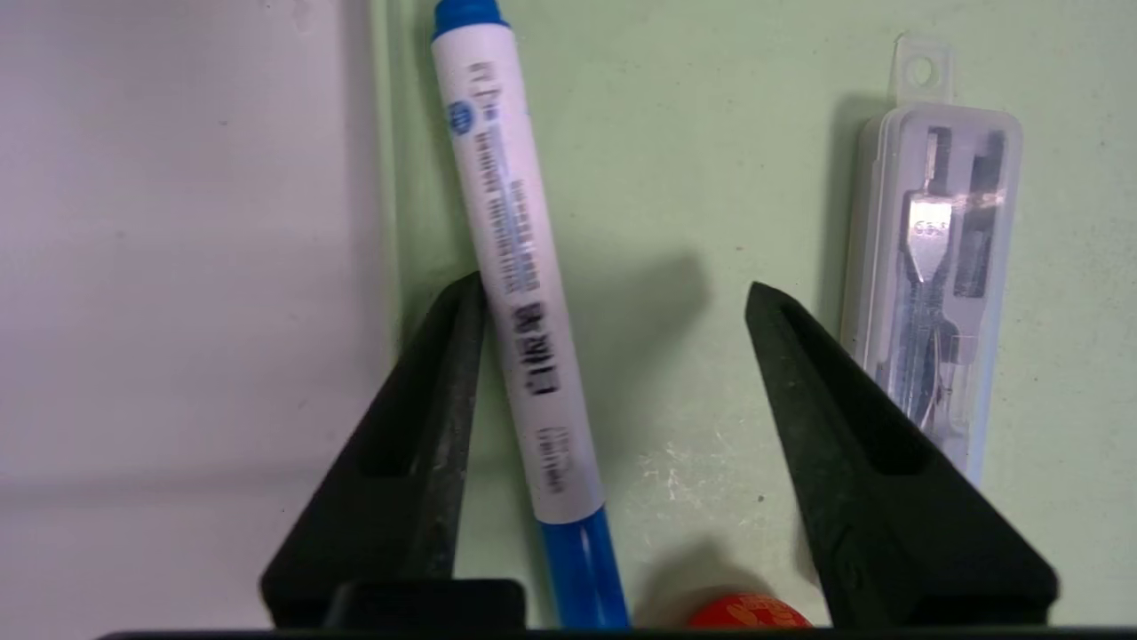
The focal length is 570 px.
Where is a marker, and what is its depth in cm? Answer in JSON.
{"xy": [475, 45], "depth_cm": 9.7}
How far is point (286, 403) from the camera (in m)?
0.111
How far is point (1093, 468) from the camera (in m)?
0.151
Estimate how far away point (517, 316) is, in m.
0.106
